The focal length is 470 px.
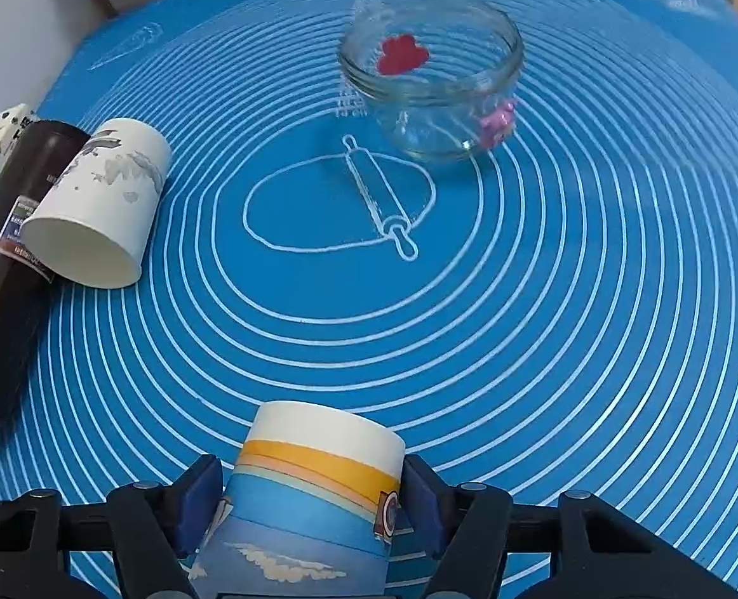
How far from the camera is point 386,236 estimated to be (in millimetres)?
215

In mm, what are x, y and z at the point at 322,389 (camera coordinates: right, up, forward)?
(-19, -36, 188)

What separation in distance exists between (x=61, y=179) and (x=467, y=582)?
0.240m

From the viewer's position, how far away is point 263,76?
296mm

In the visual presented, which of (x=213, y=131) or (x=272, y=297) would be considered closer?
(x=272, y=297)

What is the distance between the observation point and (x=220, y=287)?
22.1 centimetres

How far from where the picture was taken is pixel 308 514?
0.325 feet

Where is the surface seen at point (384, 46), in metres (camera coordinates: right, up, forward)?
(0.011, 0.125, 0.211)

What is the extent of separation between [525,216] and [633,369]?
0.082 metres

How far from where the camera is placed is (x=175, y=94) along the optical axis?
31.3 centimetres

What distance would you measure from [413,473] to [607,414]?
0.093m

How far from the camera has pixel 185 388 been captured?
0.200 metres

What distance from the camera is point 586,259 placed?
19.2 centimetres

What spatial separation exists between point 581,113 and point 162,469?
27.8 cm

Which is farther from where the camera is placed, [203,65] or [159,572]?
[203,65]

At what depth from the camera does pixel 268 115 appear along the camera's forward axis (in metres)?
0.274

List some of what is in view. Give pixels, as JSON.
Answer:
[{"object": "orange band", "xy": [319, 464]}, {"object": "glass jar", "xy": [432, 76]}]

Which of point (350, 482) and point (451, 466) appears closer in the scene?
point (350, 482)
